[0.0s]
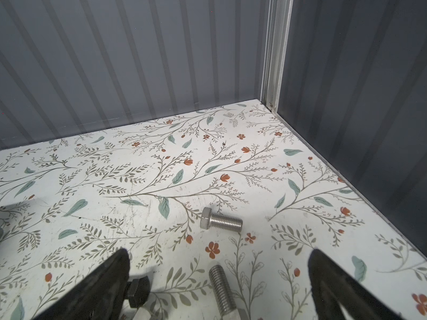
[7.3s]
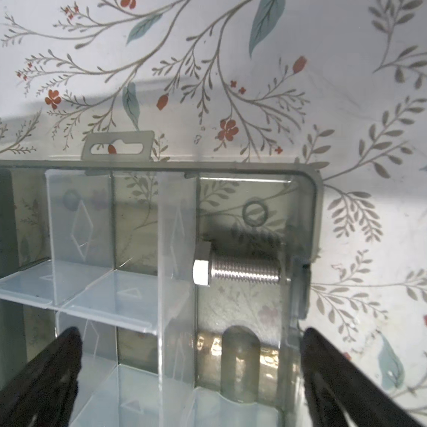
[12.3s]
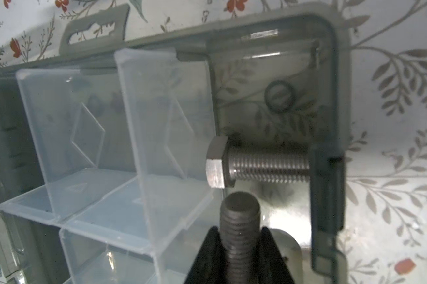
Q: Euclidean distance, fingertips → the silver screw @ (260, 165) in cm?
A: 3.1 centimeters
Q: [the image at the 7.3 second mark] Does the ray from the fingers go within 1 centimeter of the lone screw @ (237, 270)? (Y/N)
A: N
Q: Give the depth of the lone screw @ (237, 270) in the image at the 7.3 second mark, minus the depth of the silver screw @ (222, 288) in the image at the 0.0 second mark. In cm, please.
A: -2.3 centimeters
